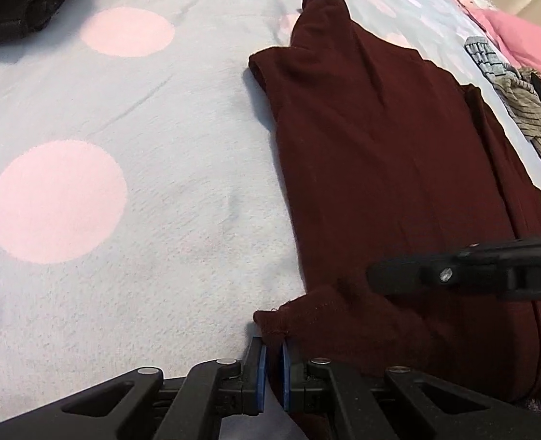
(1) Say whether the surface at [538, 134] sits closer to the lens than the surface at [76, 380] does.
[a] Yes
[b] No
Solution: [b]
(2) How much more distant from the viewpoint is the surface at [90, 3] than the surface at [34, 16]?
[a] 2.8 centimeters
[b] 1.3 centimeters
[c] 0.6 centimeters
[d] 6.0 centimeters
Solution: [d]
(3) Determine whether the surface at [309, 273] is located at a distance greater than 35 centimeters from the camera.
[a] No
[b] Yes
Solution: [a]
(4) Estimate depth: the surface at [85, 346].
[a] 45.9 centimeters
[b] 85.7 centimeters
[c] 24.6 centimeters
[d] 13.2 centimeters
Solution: [d]
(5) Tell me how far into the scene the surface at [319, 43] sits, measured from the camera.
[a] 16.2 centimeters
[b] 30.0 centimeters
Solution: [b]
